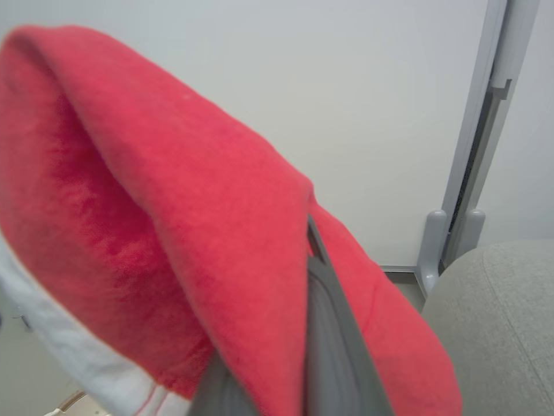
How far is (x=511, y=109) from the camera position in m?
0.458

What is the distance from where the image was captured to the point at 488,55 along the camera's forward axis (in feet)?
1.391

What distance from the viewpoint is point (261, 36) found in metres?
0.464

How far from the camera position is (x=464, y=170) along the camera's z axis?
533 millimetres

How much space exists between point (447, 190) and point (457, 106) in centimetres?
17.1

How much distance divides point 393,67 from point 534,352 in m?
0.432

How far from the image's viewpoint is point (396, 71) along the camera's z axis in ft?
1.504

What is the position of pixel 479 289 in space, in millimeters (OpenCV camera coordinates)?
(227, 92, 299)

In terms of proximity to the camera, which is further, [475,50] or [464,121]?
[464,121]

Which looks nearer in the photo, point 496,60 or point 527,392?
point 527,392

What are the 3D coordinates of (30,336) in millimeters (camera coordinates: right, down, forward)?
(-592, 308, 684)

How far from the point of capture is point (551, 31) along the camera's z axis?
38.9 centimetres

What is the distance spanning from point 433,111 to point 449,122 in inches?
1.46

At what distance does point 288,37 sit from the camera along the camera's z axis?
460 millimetres

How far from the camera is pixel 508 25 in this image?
15.76 inches

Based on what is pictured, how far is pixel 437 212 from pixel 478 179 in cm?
9.9

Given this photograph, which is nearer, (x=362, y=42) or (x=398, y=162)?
(x=362, y=42)
